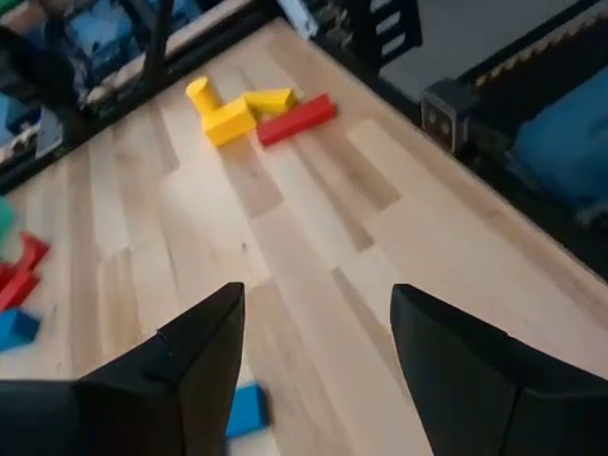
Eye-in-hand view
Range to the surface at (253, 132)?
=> 49.0 cm
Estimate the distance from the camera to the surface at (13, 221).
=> 58.7 cm
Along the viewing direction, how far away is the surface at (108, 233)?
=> 47.9 cm
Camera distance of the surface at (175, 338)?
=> 7.1 cm
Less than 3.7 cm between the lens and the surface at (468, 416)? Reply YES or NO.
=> NO
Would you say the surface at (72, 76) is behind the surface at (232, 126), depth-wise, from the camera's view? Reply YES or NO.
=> YES
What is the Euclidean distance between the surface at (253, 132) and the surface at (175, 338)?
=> 44.1 cm
